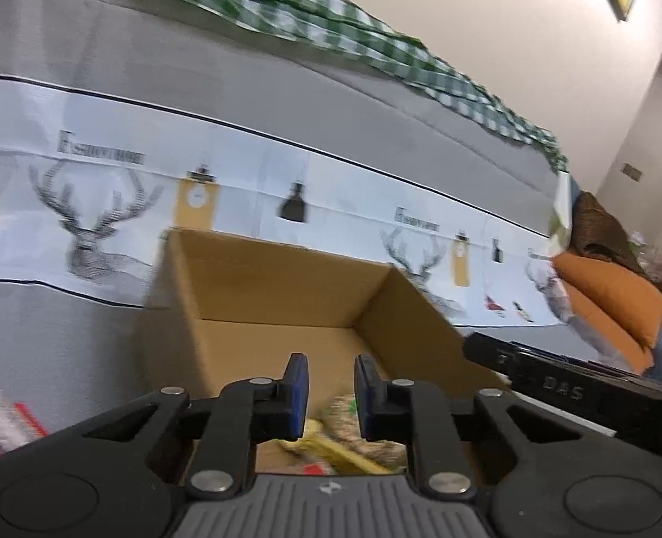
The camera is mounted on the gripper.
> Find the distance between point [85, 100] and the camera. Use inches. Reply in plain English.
Measured from the camera, point [85, 100] is 17.0 inches away.
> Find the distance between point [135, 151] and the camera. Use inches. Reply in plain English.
Measured from the camera, point [135, 151] is 19.8 inches away.
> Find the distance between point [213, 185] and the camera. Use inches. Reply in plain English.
Measured from the camera, point [213, 185] is 23.0 inches away.
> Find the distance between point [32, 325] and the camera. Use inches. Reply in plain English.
Measured from the camera, point [32, 325] is 12.0 inches away.
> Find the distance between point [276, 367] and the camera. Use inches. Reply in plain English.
Measured from the camera, point [276, 367] is 16.1 inches away.
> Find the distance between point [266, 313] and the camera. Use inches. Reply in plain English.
Measured from the camera, point [266, 313] is 17.8 inches away.
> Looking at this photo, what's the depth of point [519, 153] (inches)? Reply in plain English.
Point [519, 153] has a depth from the camera of 40.3 inches.
